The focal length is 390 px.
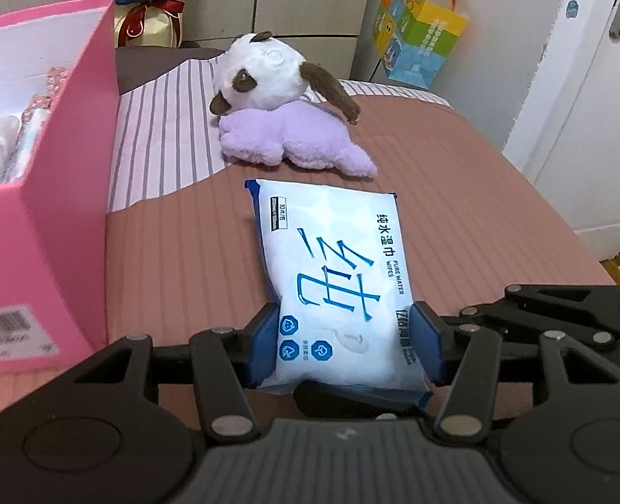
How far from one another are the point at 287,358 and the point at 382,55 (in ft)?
2.71

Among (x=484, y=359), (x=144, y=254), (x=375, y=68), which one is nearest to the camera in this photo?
(x=484, y=359)

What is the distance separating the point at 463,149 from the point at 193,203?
269 mm

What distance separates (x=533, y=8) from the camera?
0.50m

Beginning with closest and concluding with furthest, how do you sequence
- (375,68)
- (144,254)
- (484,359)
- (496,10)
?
(484,359), (144,254), (496,10), (375,68)

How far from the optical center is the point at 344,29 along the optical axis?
1024mm

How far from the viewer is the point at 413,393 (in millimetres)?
152

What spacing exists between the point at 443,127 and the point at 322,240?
29.3cm

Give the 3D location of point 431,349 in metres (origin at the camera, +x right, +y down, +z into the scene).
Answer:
(0.039, 0.033, 0.122)

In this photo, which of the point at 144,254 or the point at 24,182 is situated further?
the point at 144,254

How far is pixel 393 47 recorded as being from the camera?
28.92 inches

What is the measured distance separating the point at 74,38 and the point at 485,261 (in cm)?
39.1

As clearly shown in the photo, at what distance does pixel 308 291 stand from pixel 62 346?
113 millimetres

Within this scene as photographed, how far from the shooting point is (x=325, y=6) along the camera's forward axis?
0.94 m

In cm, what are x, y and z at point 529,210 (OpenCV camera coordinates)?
(19.7, -3.5, 31.2)

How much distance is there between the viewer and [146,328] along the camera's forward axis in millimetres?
186

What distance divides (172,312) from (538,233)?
284 mm

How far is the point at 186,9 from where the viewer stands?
2.648 feet

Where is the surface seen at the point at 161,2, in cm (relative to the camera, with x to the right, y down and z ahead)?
(-30.6, -47.9, 61.2)

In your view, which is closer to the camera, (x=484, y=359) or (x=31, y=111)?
(x=484, y=359)

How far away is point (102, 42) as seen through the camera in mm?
214

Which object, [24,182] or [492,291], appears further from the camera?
[492,291]

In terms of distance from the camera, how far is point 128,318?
0.19 meters
